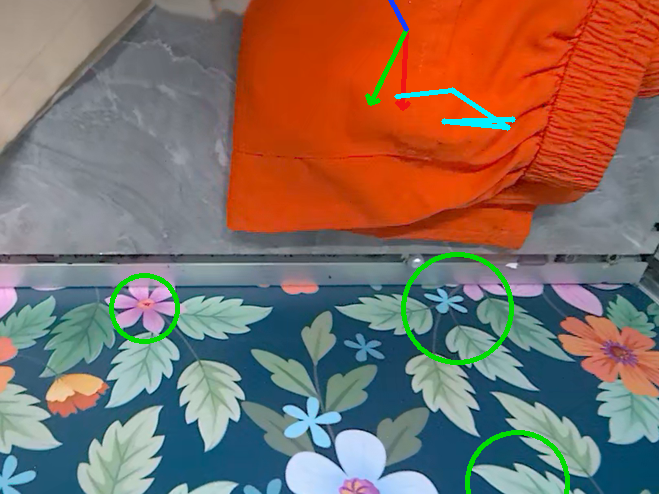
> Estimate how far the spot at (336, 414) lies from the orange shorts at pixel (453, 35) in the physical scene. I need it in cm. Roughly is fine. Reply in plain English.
Roughly 24 centimeters.
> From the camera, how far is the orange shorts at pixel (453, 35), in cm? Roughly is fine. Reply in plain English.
About 37 centimeters from the camera.
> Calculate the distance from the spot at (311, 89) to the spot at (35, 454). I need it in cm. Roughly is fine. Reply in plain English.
I get 27 centimeters.
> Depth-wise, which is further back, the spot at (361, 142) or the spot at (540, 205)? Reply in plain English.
The spot at (540, 205), I'd say.
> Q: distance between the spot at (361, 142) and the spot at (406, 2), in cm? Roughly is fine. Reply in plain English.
Around 8 centimeters.
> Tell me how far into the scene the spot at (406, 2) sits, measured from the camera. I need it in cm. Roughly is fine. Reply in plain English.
Approximately 35 centimeters.
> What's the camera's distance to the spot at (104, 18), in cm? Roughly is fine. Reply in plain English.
I'd say 32 centimeters.
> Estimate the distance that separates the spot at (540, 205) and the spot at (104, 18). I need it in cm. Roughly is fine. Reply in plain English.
Just about 36 centimeters.
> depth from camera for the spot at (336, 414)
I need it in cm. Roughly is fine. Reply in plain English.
Depth: 37 centimeters.
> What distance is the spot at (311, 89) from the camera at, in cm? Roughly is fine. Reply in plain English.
It's 36 centimeters away.
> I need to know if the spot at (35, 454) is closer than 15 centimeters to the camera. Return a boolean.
false
